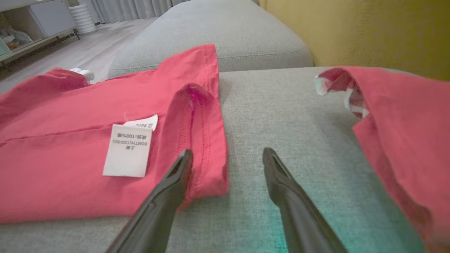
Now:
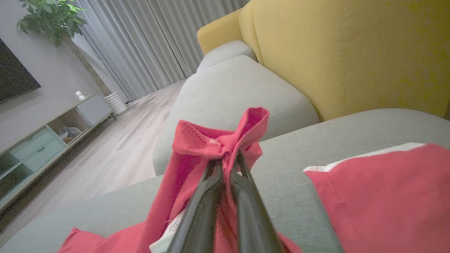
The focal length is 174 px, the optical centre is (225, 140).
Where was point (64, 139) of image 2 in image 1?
[7, 43]
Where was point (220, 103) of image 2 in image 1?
[209, 27]
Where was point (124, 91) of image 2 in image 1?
[96, 9]
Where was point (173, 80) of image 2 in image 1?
[158, 12]
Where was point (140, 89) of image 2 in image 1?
[116, 12]
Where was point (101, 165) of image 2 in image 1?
hidden
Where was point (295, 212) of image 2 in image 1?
[285, 131]
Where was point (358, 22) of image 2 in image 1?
out of view
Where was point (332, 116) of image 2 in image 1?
hidden
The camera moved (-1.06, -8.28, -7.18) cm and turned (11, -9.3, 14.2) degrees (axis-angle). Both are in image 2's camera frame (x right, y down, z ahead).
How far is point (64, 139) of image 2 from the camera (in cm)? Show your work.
Same point in image 1: (7, 43)
Lens distortion: too large to triangulate
Depth ≈ 207.5 cm
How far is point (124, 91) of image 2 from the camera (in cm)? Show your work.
Same point in image 1: (96, 9)
Lens distortion: too large to triangulate
Depth ≈ 358.2 cm
